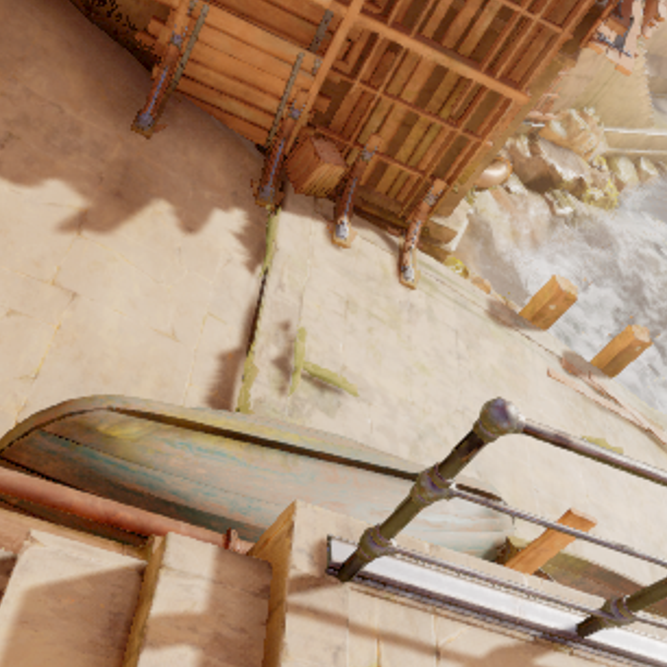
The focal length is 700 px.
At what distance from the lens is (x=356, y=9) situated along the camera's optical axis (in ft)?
29.3

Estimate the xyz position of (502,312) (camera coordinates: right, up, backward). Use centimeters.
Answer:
(277, 35, -1197)

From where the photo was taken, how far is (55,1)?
8979 mm

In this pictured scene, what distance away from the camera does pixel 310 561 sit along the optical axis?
2.55 meters

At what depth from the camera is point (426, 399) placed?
9341 millimetres

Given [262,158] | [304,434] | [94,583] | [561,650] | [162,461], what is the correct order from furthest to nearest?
[262,158] > [304,434] > [162,461] > [561,650] > [94,583]

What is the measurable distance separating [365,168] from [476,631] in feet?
28.5

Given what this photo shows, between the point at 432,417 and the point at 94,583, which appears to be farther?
the point at 432,417

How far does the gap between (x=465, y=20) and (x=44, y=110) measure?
5520mm

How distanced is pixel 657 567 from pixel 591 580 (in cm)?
244

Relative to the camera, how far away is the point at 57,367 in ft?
20.8

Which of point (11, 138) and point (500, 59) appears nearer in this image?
point (11, 138)

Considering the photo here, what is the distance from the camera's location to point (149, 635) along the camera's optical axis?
89.4 inches

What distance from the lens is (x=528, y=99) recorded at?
9811mm

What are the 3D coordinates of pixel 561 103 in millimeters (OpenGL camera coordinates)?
(6246, 6411, -20103)

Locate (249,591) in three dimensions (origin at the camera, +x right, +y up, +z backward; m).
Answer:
(-0.32, -0.95, -2.54)

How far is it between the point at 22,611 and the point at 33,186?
6.13m

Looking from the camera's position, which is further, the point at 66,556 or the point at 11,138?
the point at 11,138

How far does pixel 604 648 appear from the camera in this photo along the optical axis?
2.89m

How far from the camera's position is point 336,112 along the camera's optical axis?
10325 millimetres

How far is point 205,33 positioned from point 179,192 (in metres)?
2.32

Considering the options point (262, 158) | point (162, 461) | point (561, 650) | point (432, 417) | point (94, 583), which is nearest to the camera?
point (94, 583)

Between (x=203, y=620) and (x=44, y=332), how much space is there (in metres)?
4.80
